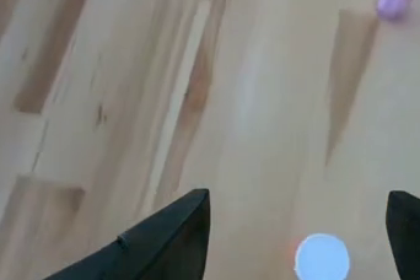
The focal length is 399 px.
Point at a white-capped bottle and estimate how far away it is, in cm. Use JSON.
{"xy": [322, 261], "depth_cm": 19.0}
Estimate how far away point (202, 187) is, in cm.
26.3
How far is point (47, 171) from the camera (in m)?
0.256
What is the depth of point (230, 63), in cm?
28.4
